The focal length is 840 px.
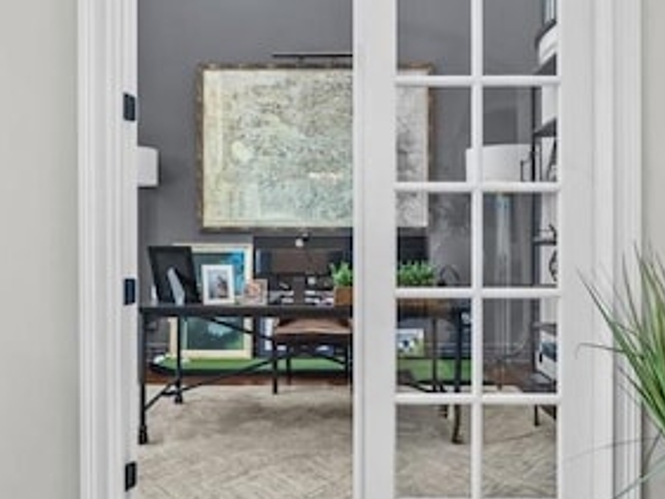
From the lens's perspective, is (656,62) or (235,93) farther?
(235,93)

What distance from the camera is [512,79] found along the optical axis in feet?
8.25

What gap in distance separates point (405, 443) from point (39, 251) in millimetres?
1231

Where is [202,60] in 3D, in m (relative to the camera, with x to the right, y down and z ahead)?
(-0.98, -1.43, 6.34)

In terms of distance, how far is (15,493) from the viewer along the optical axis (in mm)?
2421

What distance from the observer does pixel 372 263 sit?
2.54 meters

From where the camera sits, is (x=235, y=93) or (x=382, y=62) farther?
(x=235, y=93)

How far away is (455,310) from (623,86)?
32.1 inches

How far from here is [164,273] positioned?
4.98 meters

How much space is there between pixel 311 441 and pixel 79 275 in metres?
2.25

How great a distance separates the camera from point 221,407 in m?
5.05

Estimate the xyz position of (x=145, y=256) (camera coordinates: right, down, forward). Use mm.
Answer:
(-1421, 53, 6386)

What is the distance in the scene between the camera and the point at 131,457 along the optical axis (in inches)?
104

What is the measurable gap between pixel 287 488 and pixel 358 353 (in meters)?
1.24

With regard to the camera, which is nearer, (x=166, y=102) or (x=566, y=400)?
(x=566, y=400)

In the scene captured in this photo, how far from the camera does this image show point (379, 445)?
8.40ft

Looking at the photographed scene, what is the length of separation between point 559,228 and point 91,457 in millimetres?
1524

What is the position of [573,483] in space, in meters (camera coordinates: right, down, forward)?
(0.72, 0.70, 2.52)

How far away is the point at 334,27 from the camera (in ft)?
20.8

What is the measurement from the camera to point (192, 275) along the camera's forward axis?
507 cm

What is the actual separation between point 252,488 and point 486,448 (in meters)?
1.35
